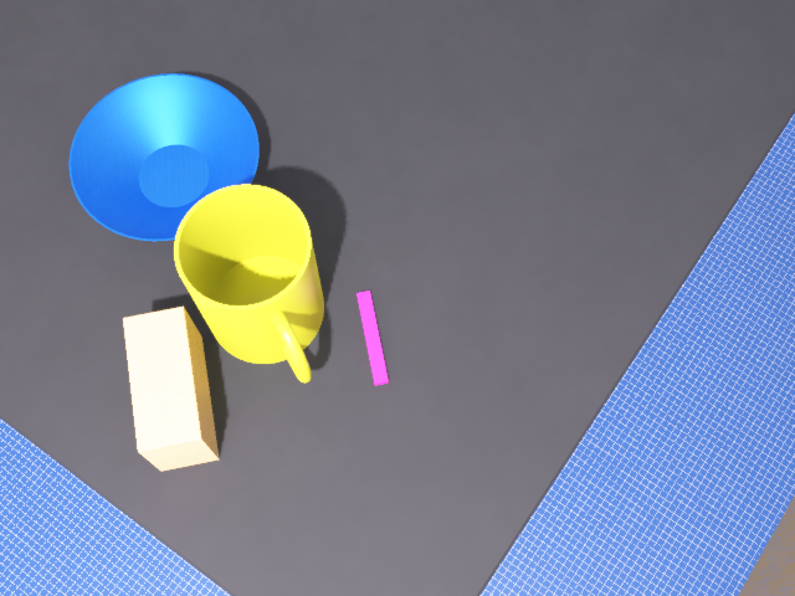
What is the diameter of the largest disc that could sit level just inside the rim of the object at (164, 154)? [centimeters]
14.9
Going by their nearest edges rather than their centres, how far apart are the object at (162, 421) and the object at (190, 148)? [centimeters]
6.9
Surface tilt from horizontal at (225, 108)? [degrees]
41
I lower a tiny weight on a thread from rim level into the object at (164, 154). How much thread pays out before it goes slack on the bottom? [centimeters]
3.6
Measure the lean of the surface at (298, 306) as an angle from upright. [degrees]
0
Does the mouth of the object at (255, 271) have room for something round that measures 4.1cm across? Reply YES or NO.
YES.
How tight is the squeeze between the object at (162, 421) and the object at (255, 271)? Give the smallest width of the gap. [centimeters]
0.9
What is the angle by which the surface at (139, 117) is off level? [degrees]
38
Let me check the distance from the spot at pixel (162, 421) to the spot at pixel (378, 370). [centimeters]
17.0
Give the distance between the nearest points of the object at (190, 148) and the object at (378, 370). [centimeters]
11.6
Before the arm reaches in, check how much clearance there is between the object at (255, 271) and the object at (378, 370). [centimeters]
2.7
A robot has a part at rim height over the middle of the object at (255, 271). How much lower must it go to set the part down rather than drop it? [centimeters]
11.7
